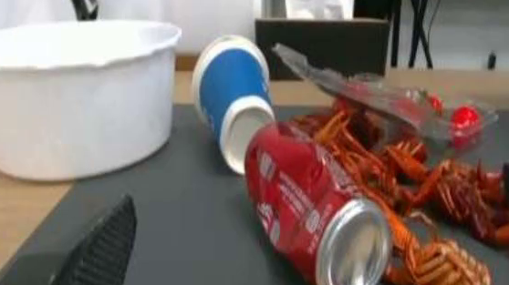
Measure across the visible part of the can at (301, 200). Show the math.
Real size ~ 14.1 cm
Opposite edges: (249, 144), (378, 282)
Apparent size = sqrt((378 - 249)**2 + (282 - 144)**2) = 189 px
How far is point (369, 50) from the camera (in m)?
0.77
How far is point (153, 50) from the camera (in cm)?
42.4
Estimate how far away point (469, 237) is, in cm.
35.1
